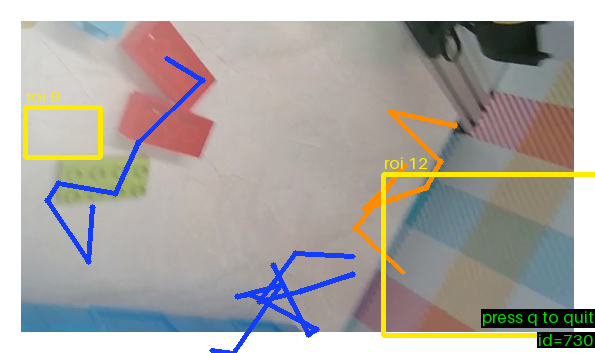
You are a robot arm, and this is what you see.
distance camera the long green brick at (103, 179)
The depth is 311mm.
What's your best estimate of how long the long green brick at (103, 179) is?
I make the long green brick at (103, 179) about 64mm.
